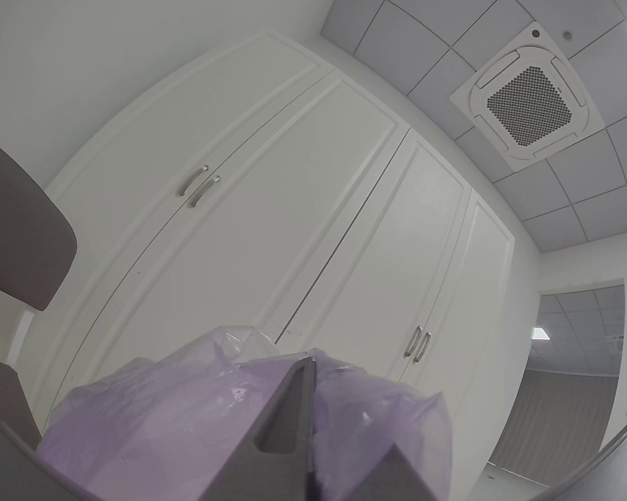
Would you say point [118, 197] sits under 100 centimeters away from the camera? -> Yes.
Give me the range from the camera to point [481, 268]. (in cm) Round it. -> The camera is 83 centimeters from point [481, 268].
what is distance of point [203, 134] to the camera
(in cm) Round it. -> 59 centimeters from the camera.
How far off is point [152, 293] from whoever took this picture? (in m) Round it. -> It's 0.49 meters away.
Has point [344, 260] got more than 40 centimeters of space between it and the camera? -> Yes.
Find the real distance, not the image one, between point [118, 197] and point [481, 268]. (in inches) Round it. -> It's about 50 inches.
